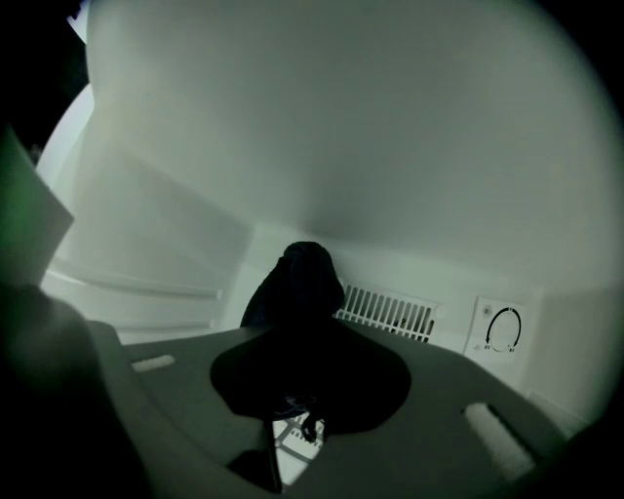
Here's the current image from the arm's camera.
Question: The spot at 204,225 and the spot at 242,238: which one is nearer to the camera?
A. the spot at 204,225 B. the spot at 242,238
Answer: A. the spot at 204,225

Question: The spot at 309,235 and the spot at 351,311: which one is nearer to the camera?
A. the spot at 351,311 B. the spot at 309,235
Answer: A. the spot at 351,311

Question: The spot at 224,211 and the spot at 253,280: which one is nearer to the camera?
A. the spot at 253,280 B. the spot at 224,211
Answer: B. the spot at 224,211

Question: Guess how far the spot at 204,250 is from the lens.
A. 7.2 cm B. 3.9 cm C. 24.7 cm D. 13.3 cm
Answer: D. 13.3 cm

